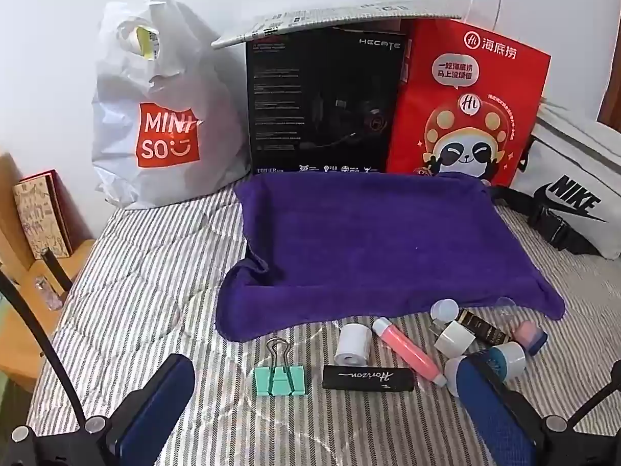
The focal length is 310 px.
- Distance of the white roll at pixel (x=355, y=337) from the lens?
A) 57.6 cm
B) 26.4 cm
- B) 26.4 cm
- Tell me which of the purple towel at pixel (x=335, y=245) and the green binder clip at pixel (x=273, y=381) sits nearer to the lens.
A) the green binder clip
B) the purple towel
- A) the green binder clip
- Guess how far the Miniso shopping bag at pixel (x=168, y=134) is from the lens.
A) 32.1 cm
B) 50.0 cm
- A) 32.1 cm
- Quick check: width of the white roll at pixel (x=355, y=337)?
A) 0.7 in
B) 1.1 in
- B) 1.1 in
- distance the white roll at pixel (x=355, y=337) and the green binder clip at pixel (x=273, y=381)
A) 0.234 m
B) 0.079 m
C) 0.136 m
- B) 0.079 m
